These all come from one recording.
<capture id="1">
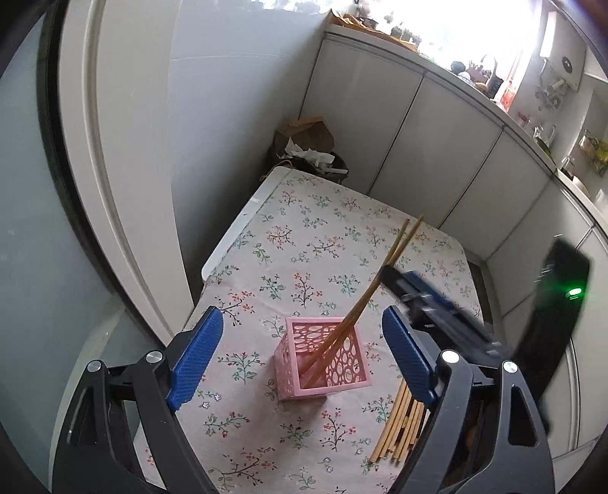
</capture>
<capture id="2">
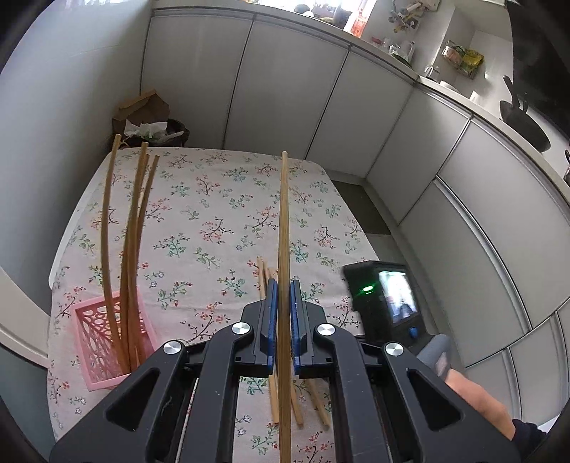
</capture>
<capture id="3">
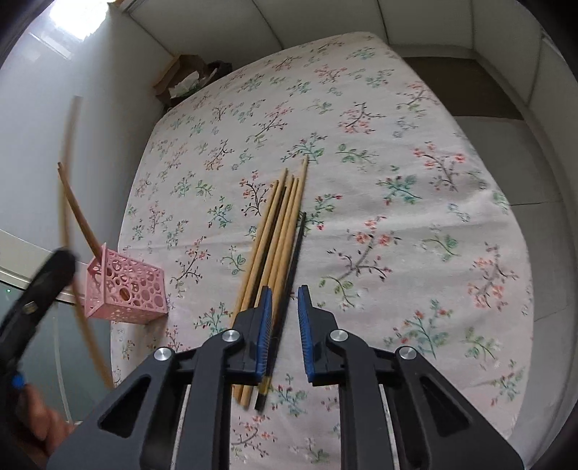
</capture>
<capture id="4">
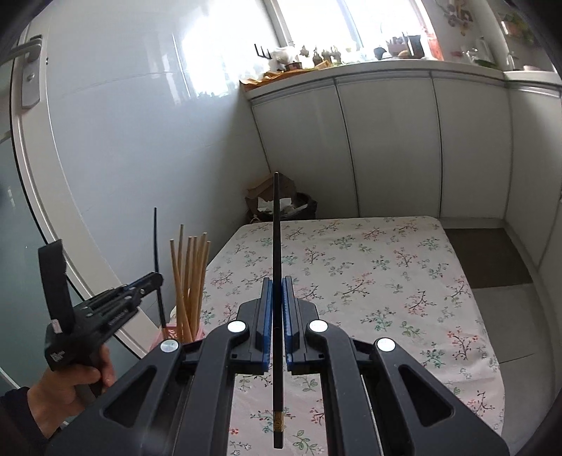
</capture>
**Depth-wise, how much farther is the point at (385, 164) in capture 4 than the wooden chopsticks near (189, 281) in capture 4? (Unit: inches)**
21.2

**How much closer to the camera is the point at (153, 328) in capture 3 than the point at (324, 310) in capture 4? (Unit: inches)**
3.3

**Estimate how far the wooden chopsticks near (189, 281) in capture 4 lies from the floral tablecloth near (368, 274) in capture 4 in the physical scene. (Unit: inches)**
12.2

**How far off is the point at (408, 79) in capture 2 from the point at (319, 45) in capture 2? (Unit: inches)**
18.6

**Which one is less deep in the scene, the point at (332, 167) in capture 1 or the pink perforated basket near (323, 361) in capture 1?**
pink perforated basket near (323, 361) in capture 1

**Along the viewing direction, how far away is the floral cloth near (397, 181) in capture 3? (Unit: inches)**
7.2

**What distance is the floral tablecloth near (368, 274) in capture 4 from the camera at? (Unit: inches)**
14.8

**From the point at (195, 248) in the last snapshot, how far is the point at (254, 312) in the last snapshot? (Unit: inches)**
6.9

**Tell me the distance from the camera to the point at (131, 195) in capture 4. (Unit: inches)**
17.3

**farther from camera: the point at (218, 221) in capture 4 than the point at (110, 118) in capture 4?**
Yes.

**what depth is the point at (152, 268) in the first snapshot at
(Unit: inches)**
6.7

